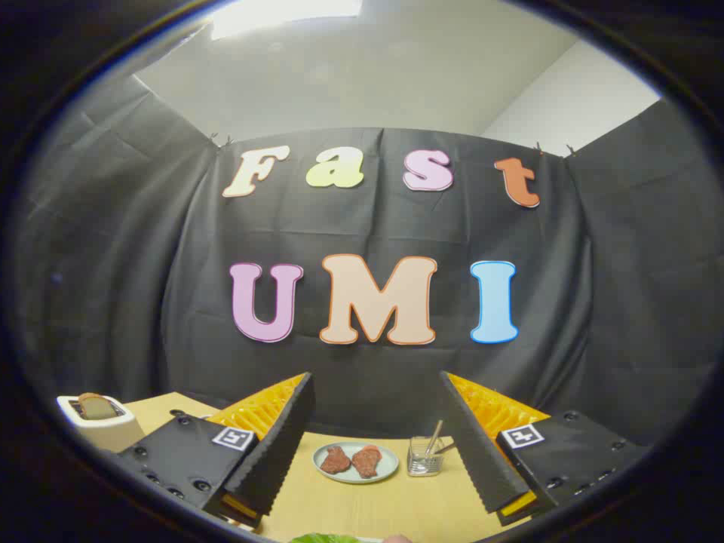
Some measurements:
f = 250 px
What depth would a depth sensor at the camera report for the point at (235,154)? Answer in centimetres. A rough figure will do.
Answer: 90 centimetres
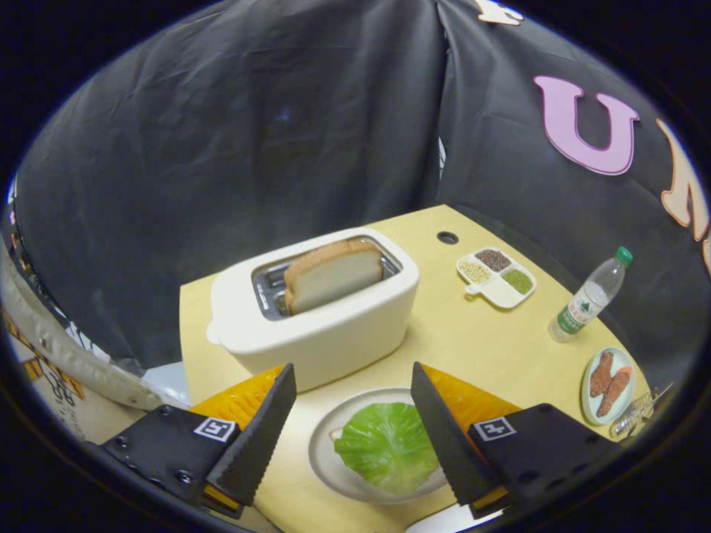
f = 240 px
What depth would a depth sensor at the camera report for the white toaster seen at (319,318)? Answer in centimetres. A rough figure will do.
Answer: 19 centimetres
